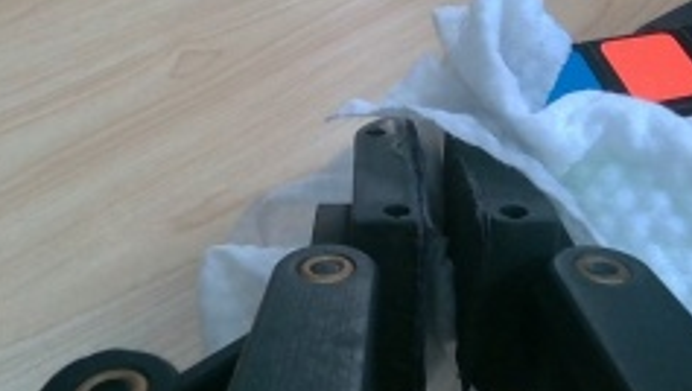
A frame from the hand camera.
What's the distance to point (366, 249) from the camera position? Report lengths in mm. 81
how far between the white wet wipe seen at (637, 194) and point (167, 33)
Report lengths in mm. 200
Depth to point (521, 27), please. Report lengths in mm. 99
Compute the depth of the white wet wipe seen at (637, 194) in camera coordinates. Report lengths in mm. 81
What is the distance between the camera and point (91, 129)? Report lengths in mm. 214
Give me the depth of point (535, 202). Report lengths in mm. 79
